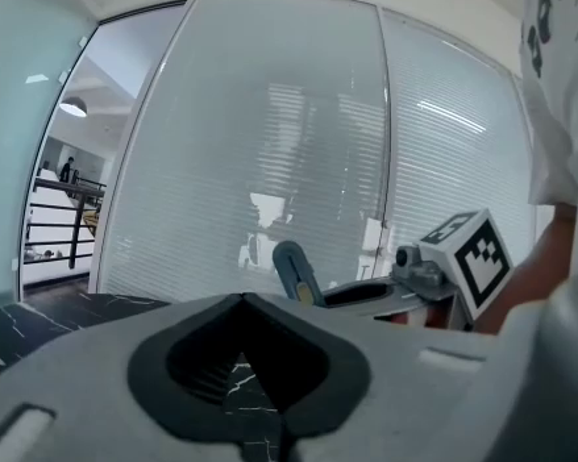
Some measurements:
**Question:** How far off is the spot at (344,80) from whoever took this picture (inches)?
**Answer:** 27.8 in

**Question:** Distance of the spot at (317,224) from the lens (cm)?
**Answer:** 71.6 cm

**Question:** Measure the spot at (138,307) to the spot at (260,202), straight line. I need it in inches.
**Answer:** 22.0 in

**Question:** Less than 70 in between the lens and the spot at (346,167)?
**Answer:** yes

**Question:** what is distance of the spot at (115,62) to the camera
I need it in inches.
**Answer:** 36.3 in

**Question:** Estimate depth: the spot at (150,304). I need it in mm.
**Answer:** 574 mm

